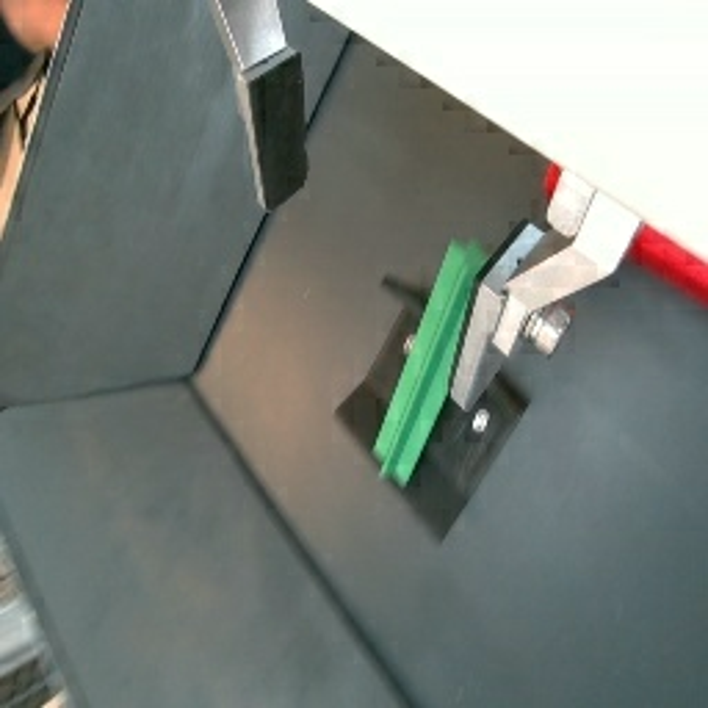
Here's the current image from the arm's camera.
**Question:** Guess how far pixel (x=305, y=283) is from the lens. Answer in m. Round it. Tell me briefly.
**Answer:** The depth of pixel (x=305, y=283) is 0.44 metres.

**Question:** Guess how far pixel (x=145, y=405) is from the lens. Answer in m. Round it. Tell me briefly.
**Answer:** The depth of pixel (x=145, y=405) is 0.49 metres.

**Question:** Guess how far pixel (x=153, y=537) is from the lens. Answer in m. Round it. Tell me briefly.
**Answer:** The depth of pixel (x=153, y=537) is 0.43 metres.

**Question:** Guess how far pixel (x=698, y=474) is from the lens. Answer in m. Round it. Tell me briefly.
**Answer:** The depth of pixel (x=698, y=474) is 0.29 metres.

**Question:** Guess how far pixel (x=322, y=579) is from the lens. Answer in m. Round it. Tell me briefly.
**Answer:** The depth of pixel (x=322, y=579) is 0.43 metres.

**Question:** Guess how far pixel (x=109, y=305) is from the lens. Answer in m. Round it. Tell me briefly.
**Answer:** The depth of pixel (x=109, y=305) is 0.46 metres.

